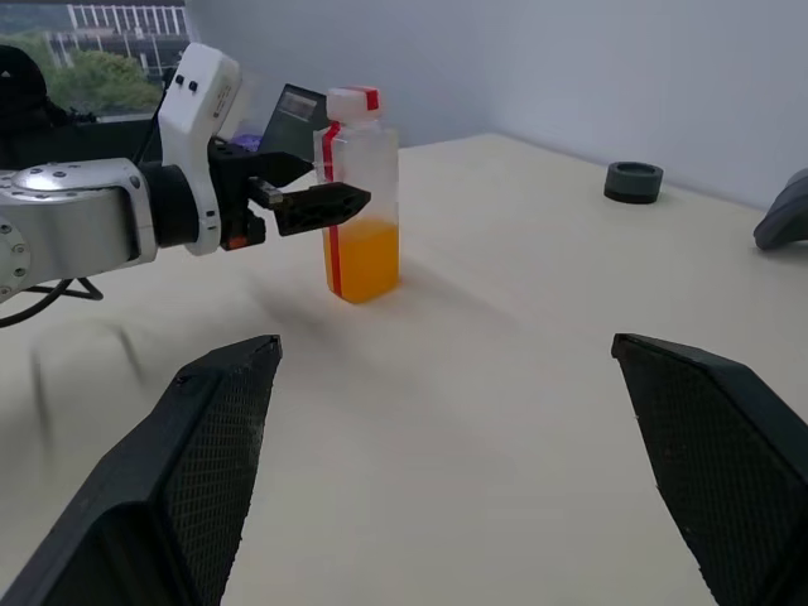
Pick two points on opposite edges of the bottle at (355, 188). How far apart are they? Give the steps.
Physical size ≈ 15.7 cm
Edge pixels: (354, 87), (358, 302)
Apparent size = √((358 − 354)² + (302 − 87)²) = 215 px
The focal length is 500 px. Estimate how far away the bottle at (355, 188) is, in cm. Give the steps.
Depth = focal length × physical size ÷ apparent size = 500 × 15.7 ÷ 215 = 36.5 cm
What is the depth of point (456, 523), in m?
0.230
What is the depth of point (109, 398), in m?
0.303
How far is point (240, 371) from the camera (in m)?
0.079
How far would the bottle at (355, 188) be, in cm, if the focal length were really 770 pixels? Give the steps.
Depth = focal length × physical size ÷ apparent size = 770 × 15.7 ÷ 215 = 56.2 cm
